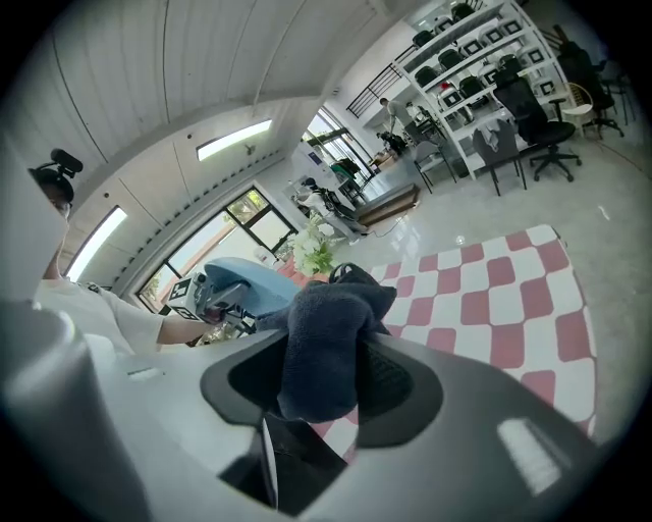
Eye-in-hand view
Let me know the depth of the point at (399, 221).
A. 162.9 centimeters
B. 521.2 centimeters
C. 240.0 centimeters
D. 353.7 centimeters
C. 240.0 centimeters
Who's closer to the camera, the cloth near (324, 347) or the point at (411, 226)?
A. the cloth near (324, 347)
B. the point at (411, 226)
A. the cloth near (324, 347)
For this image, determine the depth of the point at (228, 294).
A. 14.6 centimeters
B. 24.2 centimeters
B. 24.2 centimeters
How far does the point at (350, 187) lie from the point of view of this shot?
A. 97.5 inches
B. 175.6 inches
B. 175.6 inches
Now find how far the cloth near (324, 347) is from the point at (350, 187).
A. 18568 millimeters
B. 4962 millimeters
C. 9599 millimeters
B. 4962 millimeters
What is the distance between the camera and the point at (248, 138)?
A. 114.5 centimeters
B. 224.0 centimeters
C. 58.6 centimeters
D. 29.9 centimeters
B. 224.0 centimeters
